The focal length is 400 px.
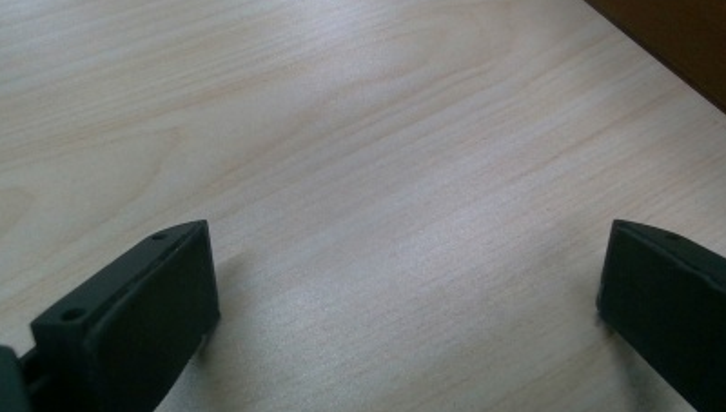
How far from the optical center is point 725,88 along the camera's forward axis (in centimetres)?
12.1

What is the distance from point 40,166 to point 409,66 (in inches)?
4.64

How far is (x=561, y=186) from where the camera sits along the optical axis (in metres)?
0.11

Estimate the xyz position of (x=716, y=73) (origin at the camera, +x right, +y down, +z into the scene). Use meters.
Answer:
(0.111, -0.042, 0.122)

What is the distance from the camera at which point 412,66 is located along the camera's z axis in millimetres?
134

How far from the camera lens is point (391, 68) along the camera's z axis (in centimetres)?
13.4

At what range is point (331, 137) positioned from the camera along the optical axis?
12.1 cm

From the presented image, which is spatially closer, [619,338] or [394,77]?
[619,338]

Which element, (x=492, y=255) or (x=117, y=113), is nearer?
(x=492, y=255)

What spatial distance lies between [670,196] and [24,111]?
0.20 metres

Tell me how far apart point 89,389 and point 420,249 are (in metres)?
0.07

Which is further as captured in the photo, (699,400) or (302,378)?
(302,378)

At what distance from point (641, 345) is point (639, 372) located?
0.070 feet

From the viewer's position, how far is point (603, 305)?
92mm

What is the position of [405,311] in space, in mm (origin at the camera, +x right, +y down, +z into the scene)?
(10, 26, 96)

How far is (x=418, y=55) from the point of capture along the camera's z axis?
137mm

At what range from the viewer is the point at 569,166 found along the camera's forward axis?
11.6cm
